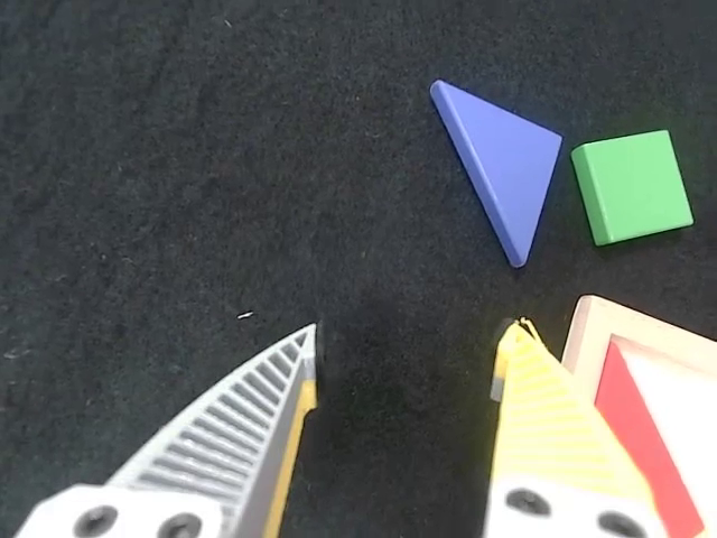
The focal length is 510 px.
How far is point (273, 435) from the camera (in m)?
0.10
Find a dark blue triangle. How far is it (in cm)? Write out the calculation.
Pixel: (504, 168)
Edges: (469, 178), (559, 135)
Size in the image = √((559 - 469)² + (178 - 135)²) = 100 px
True size ≈ 3.5 cm
Depth = focal length · true size / size in the image = 510 · 3.5 / 100 = 17.9 cm
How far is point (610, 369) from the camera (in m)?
0.17
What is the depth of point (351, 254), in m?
0.16
